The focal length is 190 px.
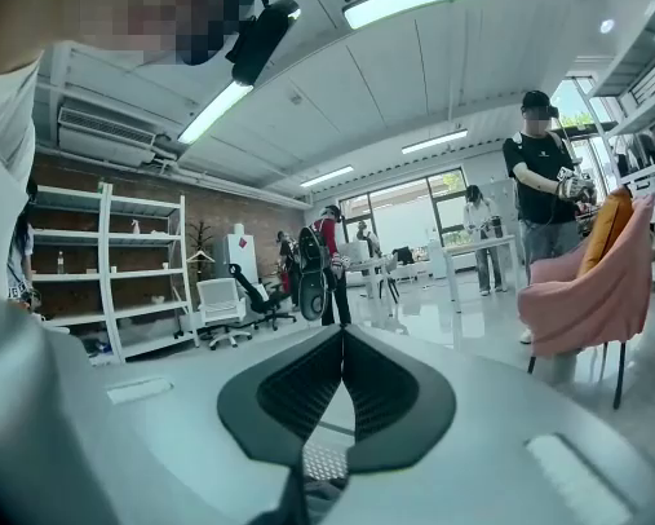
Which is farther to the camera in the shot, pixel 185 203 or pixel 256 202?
pixel 256 202

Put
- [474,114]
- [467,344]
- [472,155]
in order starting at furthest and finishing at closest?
[472,155] → [474,114] → [467,344]

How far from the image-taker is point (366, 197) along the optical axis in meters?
4.882

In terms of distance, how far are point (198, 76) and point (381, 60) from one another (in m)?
1.978

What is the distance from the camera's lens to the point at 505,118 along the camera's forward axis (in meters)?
2.188

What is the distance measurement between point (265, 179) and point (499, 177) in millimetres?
5485

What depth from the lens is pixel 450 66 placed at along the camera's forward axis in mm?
1359

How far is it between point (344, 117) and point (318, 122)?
0.395 metres

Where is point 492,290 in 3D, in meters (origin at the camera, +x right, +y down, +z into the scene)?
(2.330, 0.477, 2.255)

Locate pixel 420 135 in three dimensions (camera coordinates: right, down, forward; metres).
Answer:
(1.752, -2.396, 2.974)

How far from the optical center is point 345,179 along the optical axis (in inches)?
187.63

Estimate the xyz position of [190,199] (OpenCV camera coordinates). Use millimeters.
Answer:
(-2445, -1024, 3011)

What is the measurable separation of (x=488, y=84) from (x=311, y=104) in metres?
2.596

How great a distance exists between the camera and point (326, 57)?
135.3 cm

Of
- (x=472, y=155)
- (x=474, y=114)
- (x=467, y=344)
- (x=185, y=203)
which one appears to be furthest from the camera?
(x=472, y=155)

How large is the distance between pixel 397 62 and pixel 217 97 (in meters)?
1.942

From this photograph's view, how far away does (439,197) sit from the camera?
421.4 centimetres

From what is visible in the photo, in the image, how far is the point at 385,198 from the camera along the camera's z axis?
188.73 inches

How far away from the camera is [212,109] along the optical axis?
1.460m

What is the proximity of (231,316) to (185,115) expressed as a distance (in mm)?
2575

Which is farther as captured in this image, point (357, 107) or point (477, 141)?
point (477, 141)

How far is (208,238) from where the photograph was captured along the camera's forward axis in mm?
3163

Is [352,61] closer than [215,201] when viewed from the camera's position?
Yes
